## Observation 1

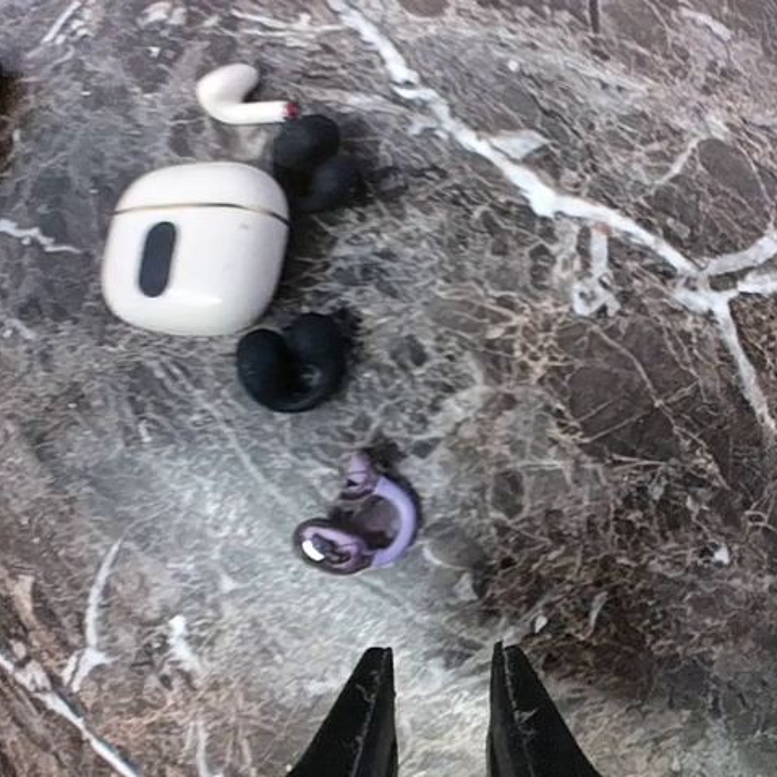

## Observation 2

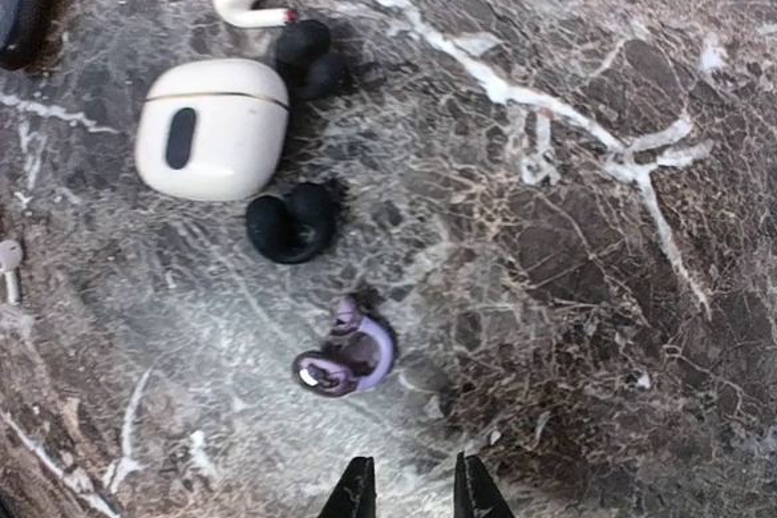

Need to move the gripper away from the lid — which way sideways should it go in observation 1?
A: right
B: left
A

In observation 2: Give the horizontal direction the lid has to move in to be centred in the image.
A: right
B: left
A

